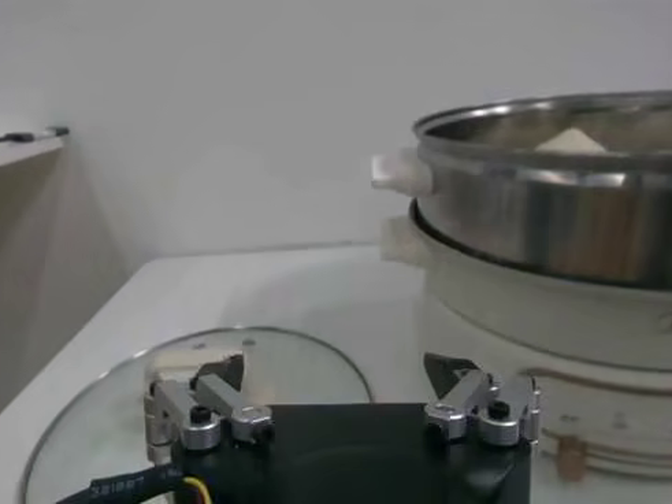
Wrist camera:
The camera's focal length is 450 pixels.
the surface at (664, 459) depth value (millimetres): 289
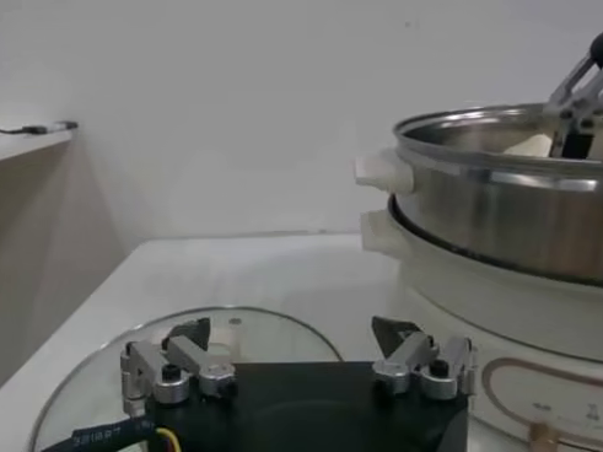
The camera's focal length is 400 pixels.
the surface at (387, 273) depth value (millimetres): 576
